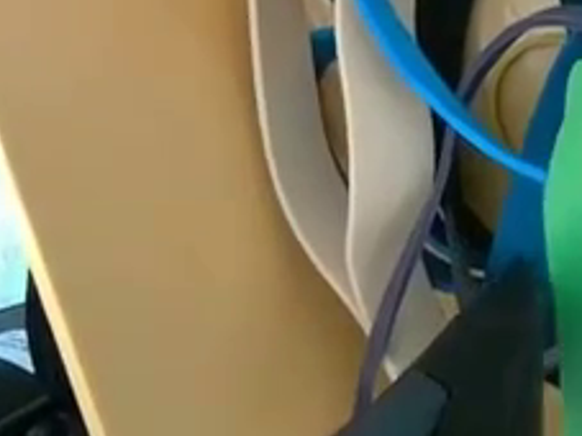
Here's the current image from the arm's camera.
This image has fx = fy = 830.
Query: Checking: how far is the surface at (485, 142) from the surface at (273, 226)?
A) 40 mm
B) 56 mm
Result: B) 56 mm
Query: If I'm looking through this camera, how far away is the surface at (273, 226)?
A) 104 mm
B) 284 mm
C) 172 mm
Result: C) 172 mm
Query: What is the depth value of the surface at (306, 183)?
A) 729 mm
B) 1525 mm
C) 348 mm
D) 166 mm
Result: D) 166 mm
